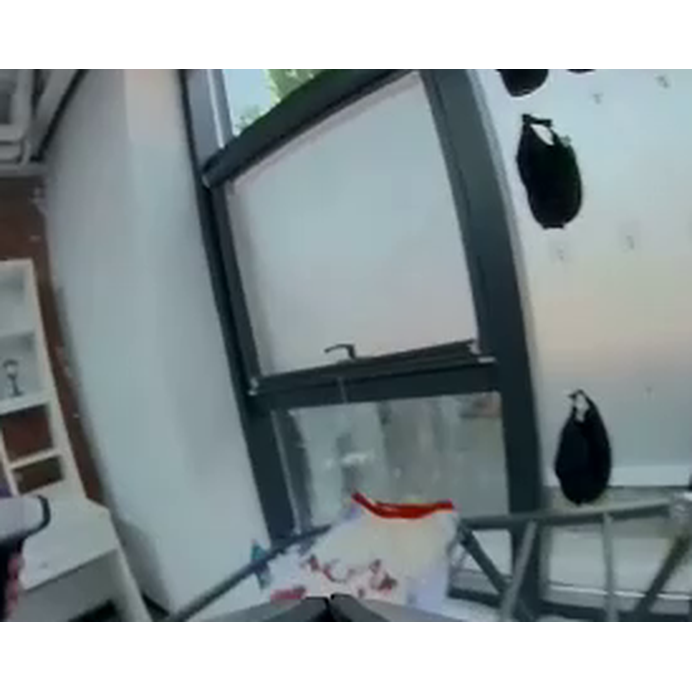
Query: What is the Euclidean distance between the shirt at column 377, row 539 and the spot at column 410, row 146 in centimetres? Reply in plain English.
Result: 91.0 centimeters
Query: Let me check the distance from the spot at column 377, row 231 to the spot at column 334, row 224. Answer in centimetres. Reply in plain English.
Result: 14.6 centimeters or so.
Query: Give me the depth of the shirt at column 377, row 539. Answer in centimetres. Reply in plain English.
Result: I'd estimate 57.0 centimeters.
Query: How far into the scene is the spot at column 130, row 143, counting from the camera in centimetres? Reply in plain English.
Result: The depth is 114.5 centimeters.
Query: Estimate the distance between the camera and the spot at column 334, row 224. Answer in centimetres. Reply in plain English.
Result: Somewhere near 110.0 centimeters.
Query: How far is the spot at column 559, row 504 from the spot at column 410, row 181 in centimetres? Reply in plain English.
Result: Close to 88.3 centimeters.
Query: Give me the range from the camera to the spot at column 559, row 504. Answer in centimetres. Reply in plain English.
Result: About 81.8 centimeters.
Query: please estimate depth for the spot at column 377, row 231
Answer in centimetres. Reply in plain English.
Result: 102.3 centimeters.
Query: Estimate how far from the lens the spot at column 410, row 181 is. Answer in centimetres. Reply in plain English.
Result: Close to 95.2 centimeters.
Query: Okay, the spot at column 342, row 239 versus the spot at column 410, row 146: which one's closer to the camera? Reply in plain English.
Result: It looks like the spot at column 410, row 146 is nearer.
